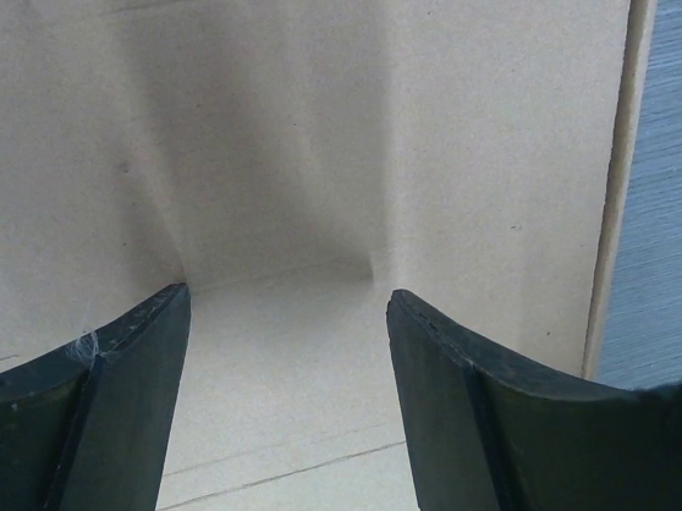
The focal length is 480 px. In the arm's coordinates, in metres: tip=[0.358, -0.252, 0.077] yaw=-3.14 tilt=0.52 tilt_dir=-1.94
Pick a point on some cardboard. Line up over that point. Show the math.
Cardboard: pixel (297, 128)
Where the gripper would land: (279, 277)
Error right in the picture ≈ 0.004 m
Error up in the picture ≈ 0.049 m
Picture right, in the arm's axes = (cos(yaw), sin(yaw)) = (cos(-3.14), sin(-3.14)) = (-1.000, -0.002)
Picture up, in the arm's axes = (-sin(yaw), cos(yaw)) = (0.002, -1.000)
Move = error right × picture right + error up × picture up = 0.004 × (-1.000, -0.002) + 0.049 × (0.002, -1.000) = (-0.004, -0.049) m
Goal = tip + move = (0.358, -0.252) + (-0.004, -0.049) = (0.354, -0.301) m
Distance to move = √((-0.004)² + (-0.049)²) = 0.049 m
Lined up already (within 0.02 m)? 0.049 ≥ 0.02, so no
